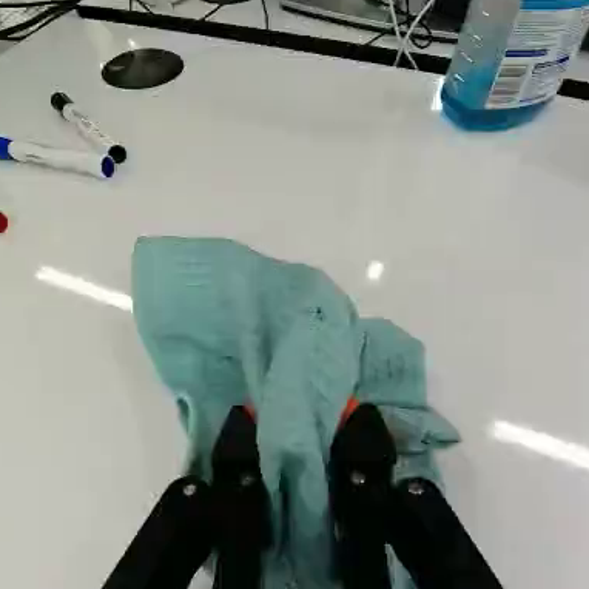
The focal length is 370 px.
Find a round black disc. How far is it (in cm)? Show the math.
Location: (139, 68)
Opposite edges: (102, 68), (182, 68)
Size in pixels = 182 - 102 = 80 px
Physical size ≈ 9.0 cm
Depth = focal length * physical size / size in pixels = 370 * 9.0 / 80 = 41.6 cm
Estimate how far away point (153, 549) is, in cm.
10.4
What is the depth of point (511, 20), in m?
0.275
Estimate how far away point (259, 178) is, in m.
0.313
